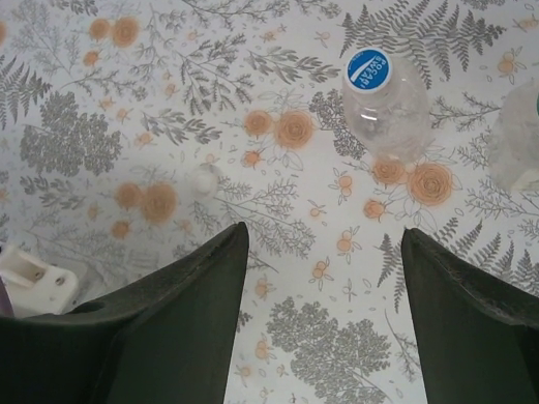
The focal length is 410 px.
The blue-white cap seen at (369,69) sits 23.6 centimeters from the camera.
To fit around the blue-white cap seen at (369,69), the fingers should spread 2.7 centimeters.
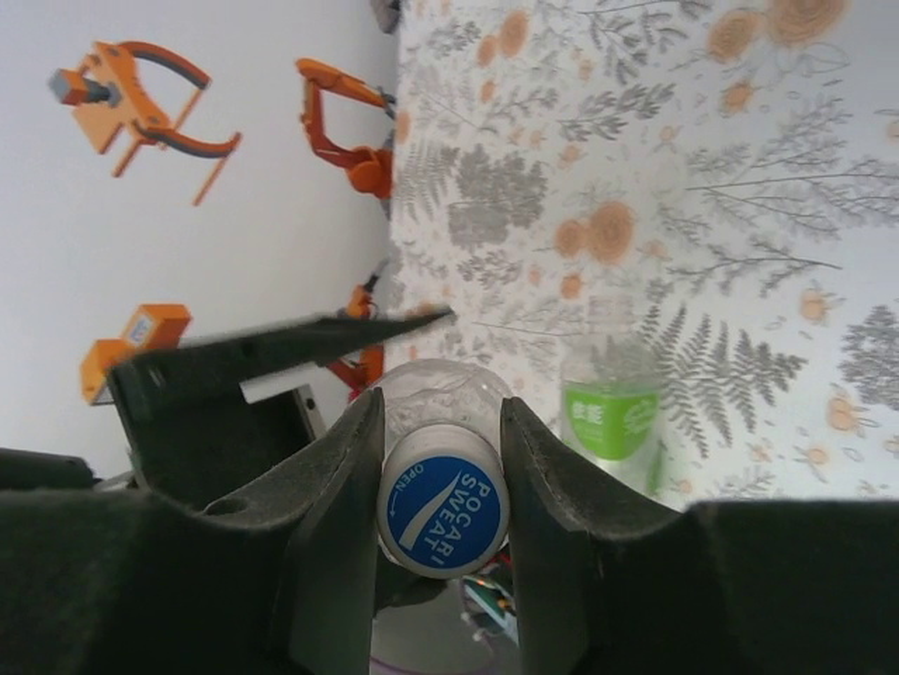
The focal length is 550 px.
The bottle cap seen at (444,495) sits 11.9 centimeters from the camera.
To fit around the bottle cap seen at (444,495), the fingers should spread 2.8 centimeters.
